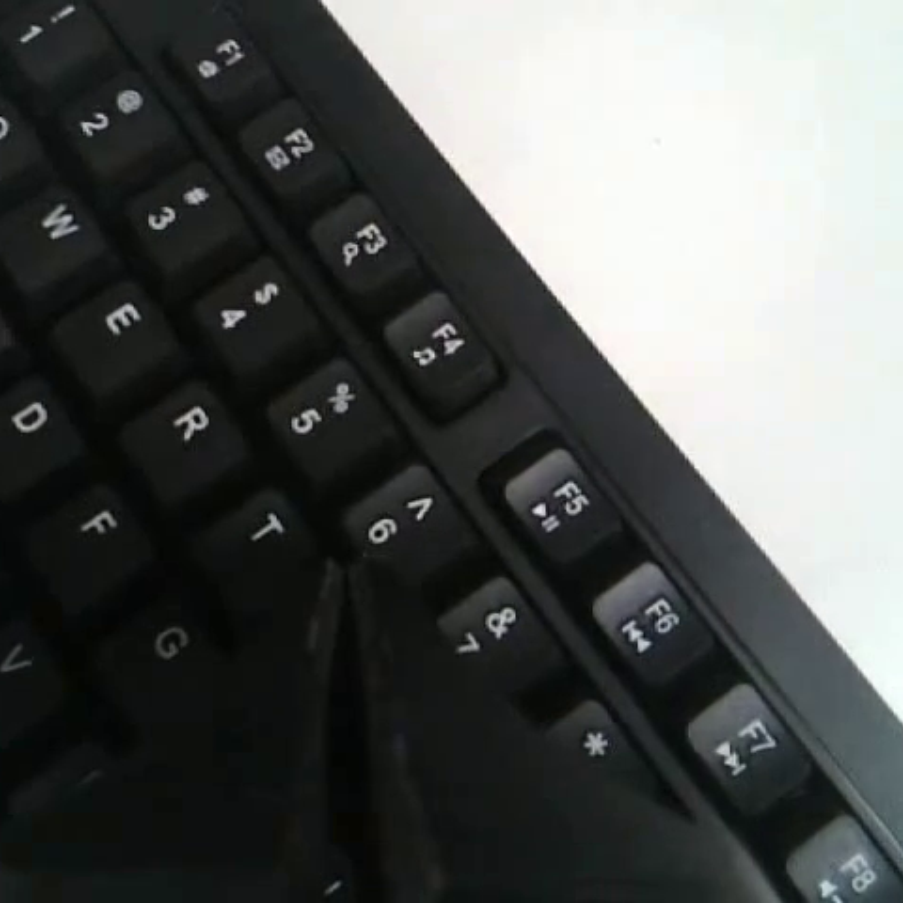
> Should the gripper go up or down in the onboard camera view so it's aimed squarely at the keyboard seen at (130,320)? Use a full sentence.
For the jaws to point directly at the keyboard, the camera frame direction is up.
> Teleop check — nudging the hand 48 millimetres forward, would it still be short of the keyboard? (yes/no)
no
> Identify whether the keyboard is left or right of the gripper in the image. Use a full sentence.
Relative to my fingers, the keyboard is on my left.
